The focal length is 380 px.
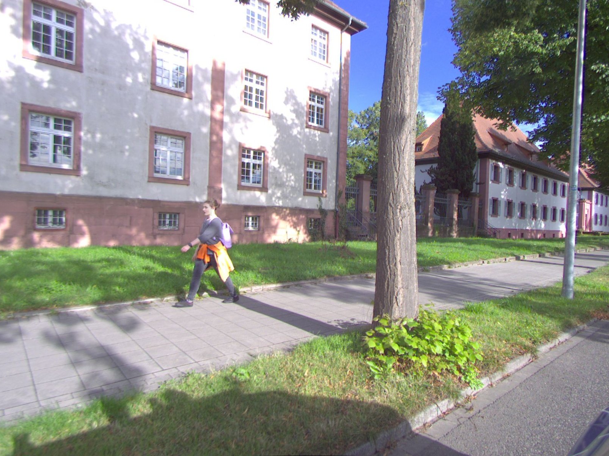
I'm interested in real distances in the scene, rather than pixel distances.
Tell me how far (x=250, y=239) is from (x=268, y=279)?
393 inches

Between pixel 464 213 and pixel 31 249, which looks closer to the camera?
pixel 31 249

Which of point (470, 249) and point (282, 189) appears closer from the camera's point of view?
point (470, 249)

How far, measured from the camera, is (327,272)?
8.22 m

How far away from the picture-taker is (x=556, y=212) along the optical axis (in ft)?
143

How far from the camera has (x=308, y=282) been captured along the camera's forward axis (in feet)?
24.7

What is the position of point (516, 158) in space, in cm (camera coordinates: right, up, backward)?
(1946, 618, -3431)

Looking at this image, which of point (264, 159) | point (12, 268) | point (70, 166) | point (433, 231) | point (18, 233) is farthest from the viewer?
point (433, 231)

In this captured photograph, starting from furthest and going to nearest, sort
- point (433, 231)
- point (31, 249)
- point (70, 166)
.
1. point (433, 231)
2. point (70, 166)
3. point (31, 249)

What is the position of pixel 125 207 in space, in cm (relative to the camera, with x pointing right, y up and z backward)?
(-638, 70, -1355)

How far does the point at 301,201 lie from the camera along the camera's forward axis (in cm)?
1880

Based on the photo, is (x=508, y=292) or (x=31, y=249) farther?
(x=31, y=249)

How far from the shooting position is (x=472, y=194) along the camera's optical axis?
3072 centimetres

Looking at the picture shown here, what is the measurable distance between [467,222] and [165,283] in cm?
3195

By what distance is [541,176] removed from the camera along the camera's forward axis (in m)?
39.8

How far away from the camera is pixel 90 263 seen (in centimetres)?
750

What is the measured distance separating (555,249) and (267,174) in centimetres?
1391

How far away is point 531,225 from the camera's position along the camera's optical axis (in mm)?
38414

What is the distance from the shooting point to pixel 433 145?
36845 millimetres

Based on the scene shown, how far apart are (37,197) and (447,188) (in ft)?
89.0

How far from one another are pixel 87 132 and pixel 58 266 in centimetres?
729

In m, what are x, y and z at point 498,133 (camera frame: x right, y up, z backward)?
(18.70, 8.82, -36.05)

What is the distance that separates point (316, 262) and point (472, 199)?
25.5m
